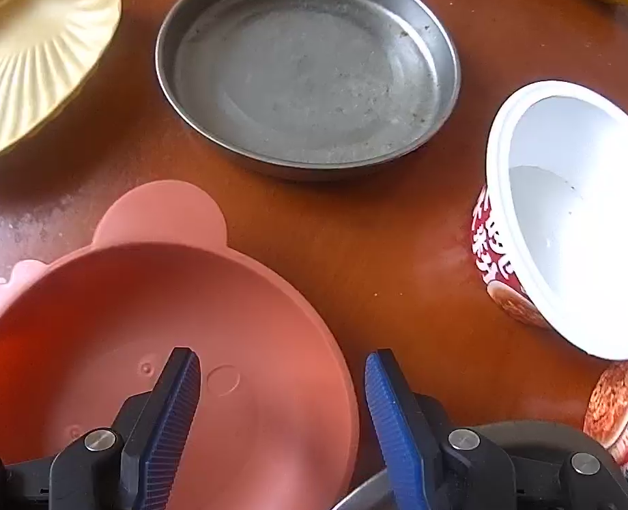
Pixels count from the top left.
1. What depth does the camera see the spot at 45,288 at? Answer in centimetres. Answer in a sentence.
I'd estimate 12.6 cm.
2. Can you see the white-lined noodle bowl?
yes
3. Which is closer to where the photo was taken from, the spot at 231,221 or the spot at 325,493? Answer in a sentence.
The nearer one is the spot at 325,493.
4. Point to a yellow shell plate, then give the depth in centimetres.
7,69, 17.0 cm
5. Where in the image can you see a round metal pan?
308,62
